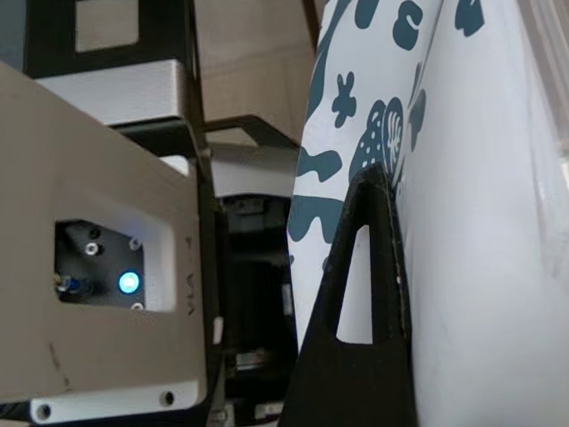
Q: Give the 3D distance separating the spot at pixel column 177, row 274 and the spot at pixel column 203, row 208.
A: Approximately 3.4 inches
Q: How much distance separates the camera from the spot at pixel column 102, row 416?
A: Approximately 16.3 inches
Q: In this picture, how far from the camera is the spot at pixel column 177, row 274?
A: Approximately 16.0 inches
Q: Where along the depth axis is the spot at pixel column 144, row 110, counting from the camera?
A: Approximately 18.5 inches
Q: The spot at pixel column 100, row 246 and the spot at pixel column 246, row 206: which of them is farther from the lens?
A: The spot at pixel column 246, row 206
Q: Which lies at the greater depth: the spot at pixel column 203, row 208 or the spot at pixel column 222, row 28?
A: The spot at pixel column 222, row 28
